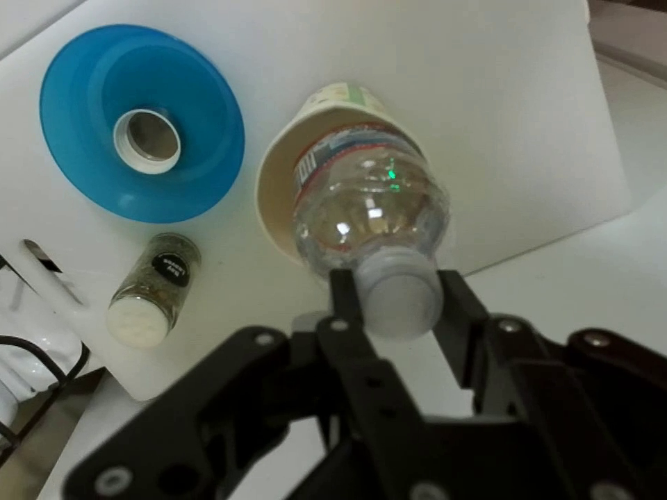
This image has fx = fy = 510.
> Tell me the distance from the viewpoint to the bottle.
Estimated at 18.3 cm.
> open gripper how much for the spice jar?
4.1 cm, roughly.
> distance from camera to the blue bowl?
I'd estimate 32.4 cm.
